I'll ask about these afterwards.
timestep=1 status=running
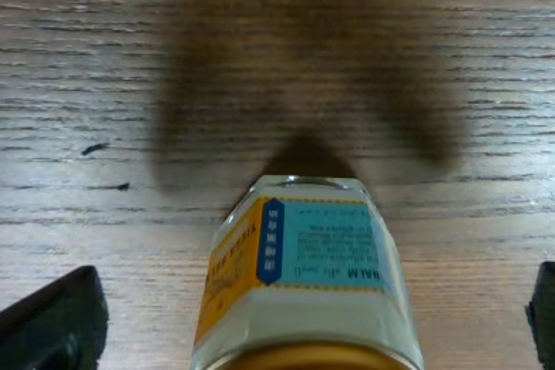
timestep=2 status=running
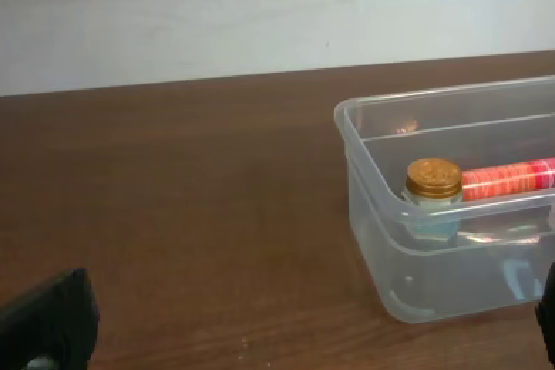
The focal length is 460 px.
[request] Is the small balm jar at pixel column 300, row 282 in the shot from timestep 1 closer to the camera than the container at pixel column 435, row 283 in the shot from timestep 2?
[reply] yes
